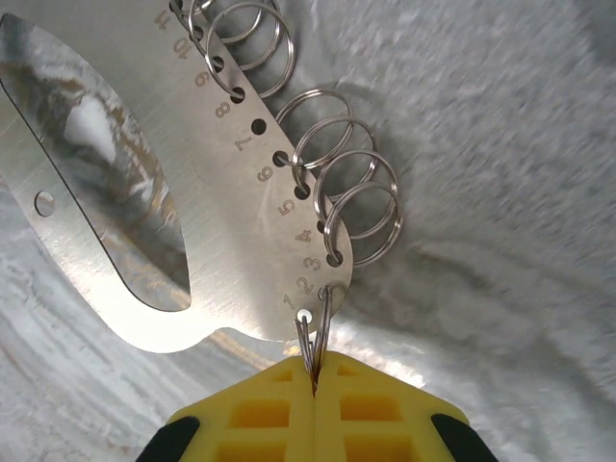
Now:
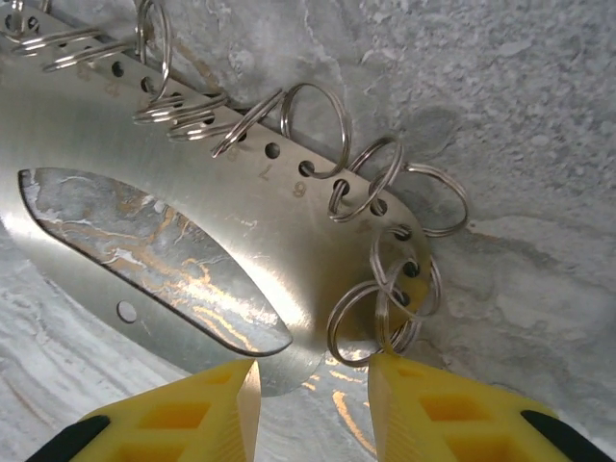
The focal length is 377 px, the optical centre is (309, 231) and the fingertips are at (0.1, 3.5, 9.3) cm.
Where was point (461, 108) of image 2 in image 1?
[421, 139]
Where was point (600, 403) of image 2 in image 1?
[517, 412]
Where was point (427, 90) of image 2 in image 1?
[393, 118]
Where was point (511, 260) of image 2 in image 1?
[453, 279]
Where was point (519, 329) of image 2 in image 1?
[452, 341]
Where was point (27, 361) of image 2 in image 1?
[17, 322]
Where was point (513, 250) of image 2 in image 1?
[455, 271]
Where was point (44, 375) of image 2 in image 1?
[32, 337]
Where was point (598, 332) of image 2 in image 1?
[521, 349]
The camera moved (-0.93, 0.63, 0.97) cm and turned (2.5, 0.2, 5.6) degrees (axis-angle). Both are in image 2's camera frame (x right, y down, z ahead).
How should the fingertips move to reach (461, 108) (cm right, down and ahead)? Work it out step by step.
Same point in image 1: (421, 139)
Lens distortion: small
Corrected for the turn = (421, 139) rotated by (-2.5, -0.2, -5.6) degrees = (410, 146)
Parallax in x = 410 − 461 = -51 px
Pixels from centre = 410 − 309 = 101 px
Depth = (focal length × move right − pixels from centre × move ahead) ÷ parallax = (377 × (-0.93) − 101 × 0.97) ÷ (-51) = (-350.61 − 97.97) ÷ (-51) = -448.58 ÷ (-51) = 8.8 cm
Right of the camera = (x − centre x) × depth ÷ focal length = (461 − 309) × 8.8 ÷ 377 = 3.5 cm
Down from the camera = (y − centre y) × depth ÷ focal length = (108 − 231) × 8.8 ÷ 377 = -2.9 cm
Offset = (right, down, depth) − fingertips = (3.5, -2.9, 8.8) − (0.1, 3.5, 9.3) = (3.4, -6.4, -0.5) cm
Between the fingers? no
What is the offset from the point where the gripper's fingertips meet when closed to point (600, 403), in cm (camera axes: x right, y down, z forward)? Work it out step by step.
Same point in image 1: (517, 412)
Lens distortion: small
Corrected for the turn = (517, 412) rotated by (-2.5, -0.2, -5.6) degrees = (537, 411)
Parallax in x = 537 − 600 = -63 px
Pixels from centre = 537 − 309 = 228 px
Depth = (focal length × move right − pixels from centre × move ahead) ÷ parallax = (377 × (-0.93) − 228 × 0.97) ÷ (-63) = (-350.61 − 221.16) ÷ (-63) = -571.77 ÷ (-63) = 9.1 cm
Right of the camera = (x − centre x) × depth ÷ focal length = (600 − 309) × 9.1 ÷ 377 = 7.0 cm
Down from the camera = (y − centre y) × depth ÷ focal length = (403 − 231) × 9.1 ÷ 377 = 4.2 cm
Offset = (right, down, depth) − fingertips = (7.0, 4.2, 9.1) − (0.1, 3.5, 9.3) = (6.9, 0.7, -0.2) cm
Between the fingers? no
